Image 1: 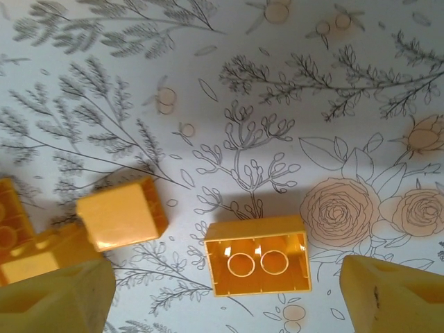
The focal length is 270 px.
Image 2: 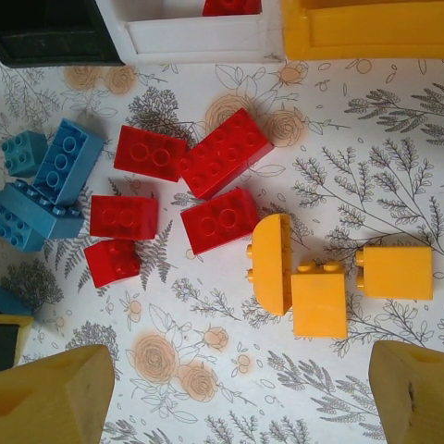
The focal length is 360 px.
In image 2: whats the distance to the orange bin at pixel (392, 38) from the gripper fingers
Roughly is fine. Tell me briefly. It's 0.19m.
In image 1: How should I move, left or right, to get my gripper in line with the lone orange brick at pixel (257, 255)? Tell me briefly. Should be right.
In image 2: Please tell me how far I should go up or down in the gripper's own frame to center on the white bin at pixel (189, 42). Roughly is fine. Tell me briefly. The white bin at pixel (189, 42) is 0.08m up.
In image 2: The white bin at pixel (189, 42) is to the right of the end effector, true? No
